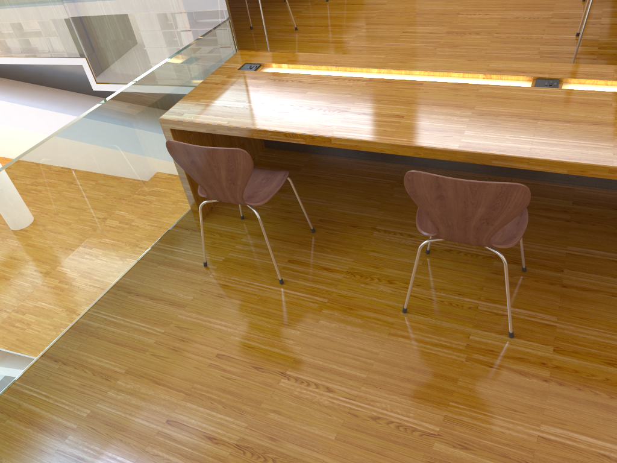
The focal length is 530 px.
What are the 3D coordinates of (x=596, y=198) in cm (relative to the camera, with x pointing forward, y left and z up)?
(252, -136, 15)

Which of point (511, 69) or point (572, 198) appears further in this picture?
point (572, 198)

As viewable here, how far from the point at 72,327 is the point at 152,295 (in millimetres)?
362

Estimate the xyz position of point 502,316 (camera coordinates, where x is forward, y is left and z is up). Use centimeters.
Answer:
(208, -75, -33)

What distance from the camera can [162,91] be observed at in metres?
2.53

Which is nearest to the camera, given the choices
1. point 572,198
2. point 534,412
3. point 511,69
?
point 534,412

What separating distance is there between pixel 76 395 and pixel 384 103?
170cm

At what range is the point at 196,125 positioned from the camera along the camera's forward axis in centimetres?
237

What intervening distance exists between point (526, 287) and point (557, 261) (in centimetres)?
20

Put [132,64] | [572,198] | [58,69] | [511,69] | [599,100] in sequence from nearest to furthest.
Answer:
[599,100]
[511,69]
[572,198]
[132,64]
[58,69]

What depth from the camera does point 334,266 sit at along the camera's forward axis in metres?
2.42

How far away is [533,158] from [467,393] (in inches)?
33.0

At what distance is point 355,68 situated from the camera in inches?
101

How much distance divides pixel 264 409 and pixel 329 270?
2.35 ft

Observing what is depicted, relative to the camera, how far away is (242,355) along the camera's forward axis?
2112mm

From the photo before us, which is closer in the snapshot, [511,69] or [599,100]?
[599,100]

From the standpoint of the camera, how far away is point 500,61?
7.85 ft

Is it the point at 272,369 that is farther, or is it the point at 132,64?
the point at 132,64

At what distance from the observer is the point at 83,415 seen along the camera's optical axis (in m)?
2.01

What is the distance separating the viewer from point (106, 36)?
3.20 metres

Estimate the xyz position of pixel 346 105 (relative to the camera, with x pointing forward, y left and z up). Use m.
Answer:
(2.28, -0.16, 0.54)

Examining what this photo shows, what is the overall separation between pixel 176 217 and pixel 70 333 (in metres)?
0.79

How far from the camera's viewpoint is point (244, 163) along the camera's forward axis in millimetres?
2001
